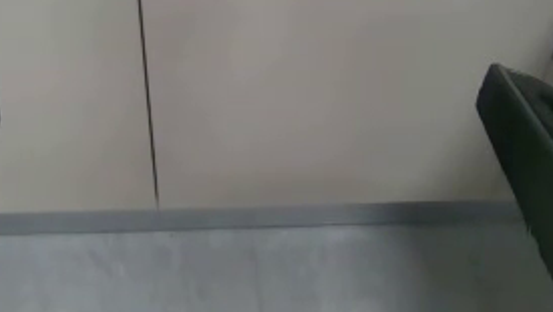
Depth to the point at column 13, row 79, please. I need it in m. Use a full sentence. The distance between the lens and the point at column 13, row 79 is 0.620 metres.
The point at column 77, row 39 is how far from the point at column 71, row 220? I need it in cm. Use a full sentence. The distance from the point at column 71, row 220 to the point at column 77, row 39 is 35.1 centimetres.
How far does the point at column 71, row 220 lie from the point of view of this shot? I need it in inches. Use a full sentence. The depth of the point at column 71, row 220 is 34.3 inches.
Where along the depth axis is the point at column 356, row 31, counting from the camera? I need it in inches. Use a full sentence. The depth of the point at column 356, row 31 is 25.2 inches.
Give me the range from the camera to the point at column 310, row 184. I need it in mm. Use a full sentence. In camera coordinates, the point at column 310, row 184 has a depth of 800 millimetres.
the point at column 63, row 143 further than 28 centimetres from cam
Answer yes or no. yes
